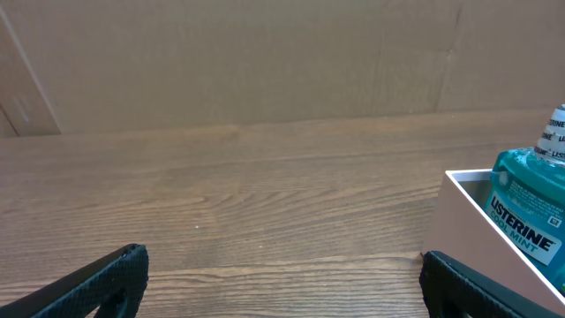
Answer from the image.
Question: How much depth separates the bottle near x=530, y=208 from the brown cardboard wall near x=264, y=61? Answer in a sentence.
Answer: The additional distance from the camera to the brown cardboard wall near x=264, y=61, beyond the bottle near x=530, y=208, is 35.4 centimetres.

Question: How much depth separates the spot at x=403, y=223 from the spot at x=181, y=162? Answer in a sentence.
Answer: The additional distance from the camera to the spot at x=181, y=162, beyond the spot at x=403, y=223, is 14.1 centimetres.

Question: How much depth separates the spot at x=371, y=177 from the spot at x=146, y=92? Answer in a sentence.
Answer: The additional distance from the camera to the spot at x=146, y=92, beyond the spot at x=371, y=177, is 14.1 centimetres.

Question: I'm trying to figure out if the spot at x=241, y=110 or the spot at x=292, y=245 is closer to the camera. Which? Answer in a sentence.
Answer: In the depth comparison of the spot at x=241, y=110 and the spot at x=292, y=245, the closer one is the spot at x=292, y=245.

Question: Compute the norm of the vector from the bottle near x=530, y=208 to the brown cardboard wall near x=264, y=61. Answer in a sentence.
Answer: The vector from the bottle near x=530, y=208 to the brown cardboard wall near x=264, y=61 has a length of 46.6 centimetres.

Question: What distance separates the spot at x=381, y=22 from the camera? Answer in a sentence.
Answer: The camera depth at the spot at x=381, y=22 is 52.7 centimetres.

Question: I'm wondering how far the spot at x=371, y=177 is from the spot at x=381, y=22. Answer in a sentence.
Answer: The direct distance between the spot at x=381, y=22 and the spot at x=371, y=177 works out to 30.4 centimetres.

